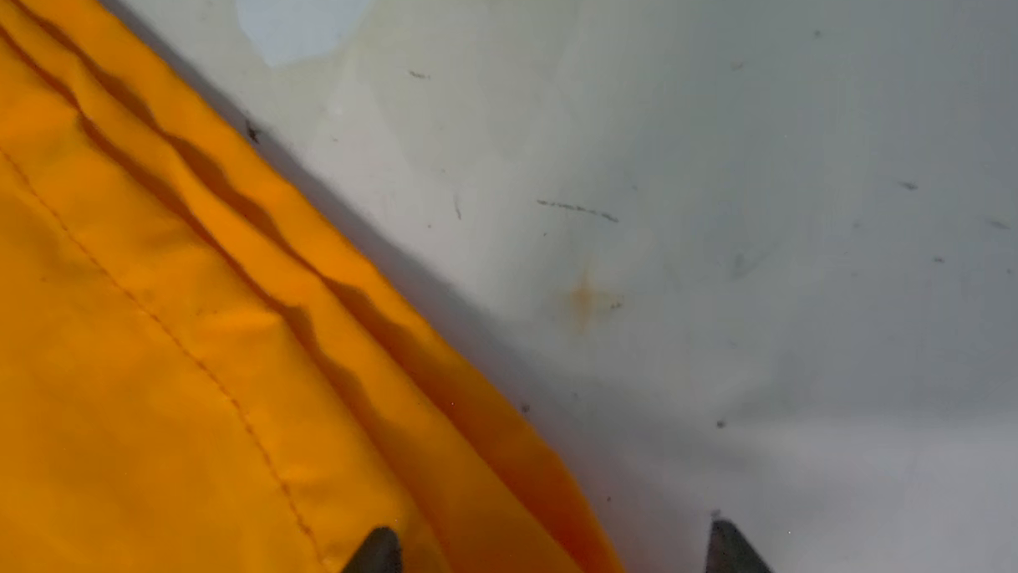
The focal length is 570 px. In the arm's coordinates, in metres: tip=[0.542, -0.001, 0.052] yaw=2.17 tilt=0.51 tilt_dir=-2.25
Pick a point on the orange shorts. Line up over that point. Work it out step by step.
Orange shorts: at (31, 357)
Where the gripper would land: (551, 486)
Gap right in the image ≈ -0.113 m
Gap up in the image ≈ 0.024 m
Image right, in the arm's axes = (cos(yaw), sin(yaw)) = (cos(2.17), sin(2.17)) = (-0.564, 0.826)
Image up, in the arm's axes = (-sin(yaw), cos(yaw)) = (-0.826, -0.564)
Move = gap right × image right + gap up × image up = -0.113 × (-0.564, 0.826) + 0.024 × (-0.826, -0.564) = (0.044, -0.107) m
New position = tip + move = (0.542, -0.001) + (0.044, -0.107) = (0.586, -0.108) m
Distance to move = √(0.044² + (-0.107)²) = 0.116 m
Lined up before moving (within 0.02 m)? 0.116 ≥ 0.02, so no
